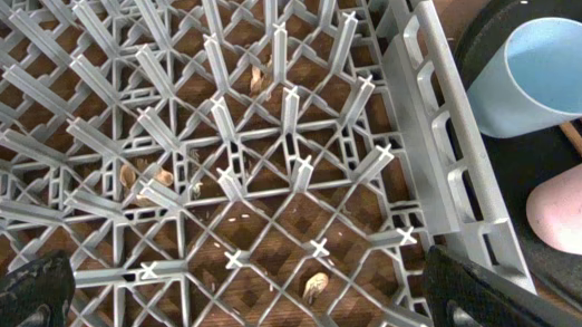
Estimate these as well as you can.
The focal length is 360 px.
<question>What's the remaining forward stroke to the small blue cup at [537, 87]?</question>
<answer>217 millimeters</answer>
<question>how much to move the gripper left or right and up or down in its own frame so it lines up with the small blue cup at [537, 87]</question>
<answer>240 millimeters right; 21 millimeters down</answer>
